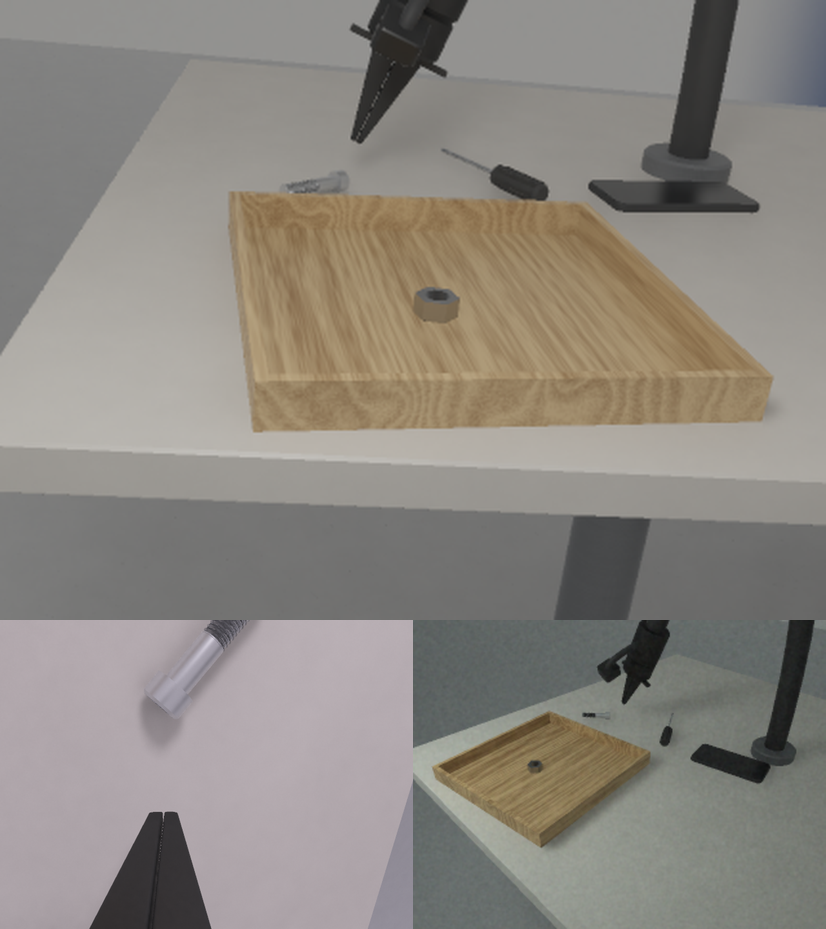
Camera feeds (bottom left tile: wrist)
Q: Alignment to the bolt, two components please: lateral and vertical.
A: 1.1 cm to the right, 5.1 cm up
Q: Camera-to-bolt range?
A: 11.8 cm
